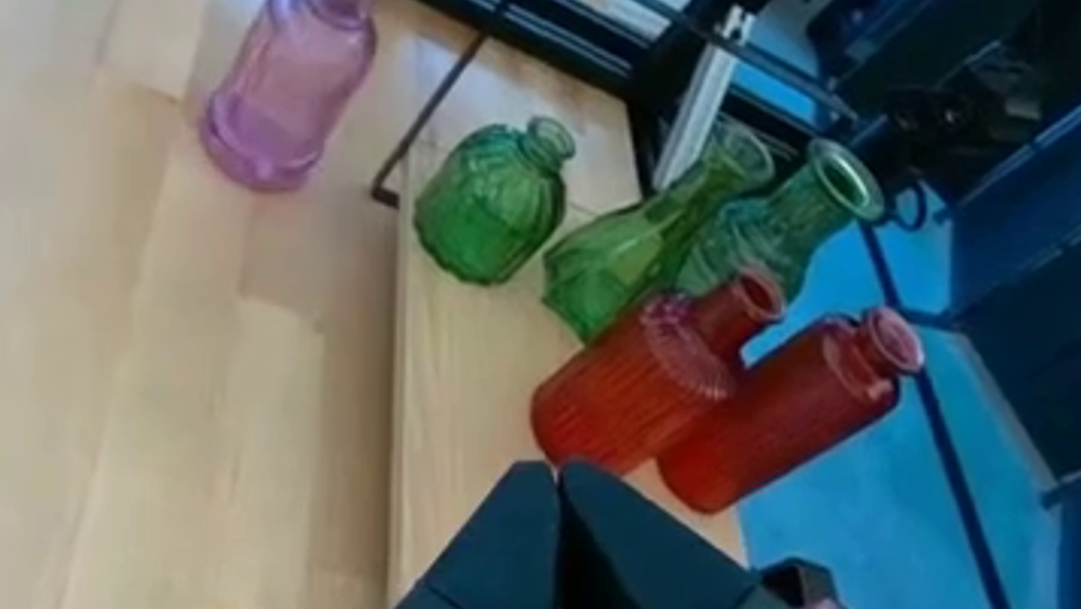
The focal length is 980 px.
I'd like to know the width of the red vase seen at 822,389. [inches] Digits only.
1.9
how long is the red vase seen at 822,389
[inches] Digits only.
5.4
Estimate the distance from the camera to the pink vase seen at 277,104. [inches] Digits only.
18.9
I'd like to know the distance between the red vase seen at 822,389 and the pink vase seen at 277,104. [inches] Digits only.
11.3
